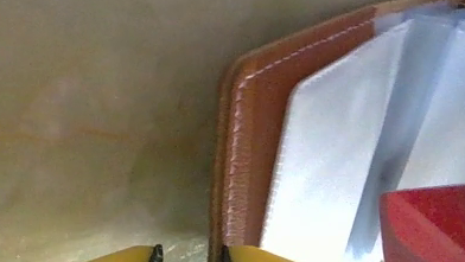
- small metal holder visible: False.
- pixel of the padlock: Can't see any padlock.
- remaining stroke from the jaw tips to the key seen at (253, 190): Not found.
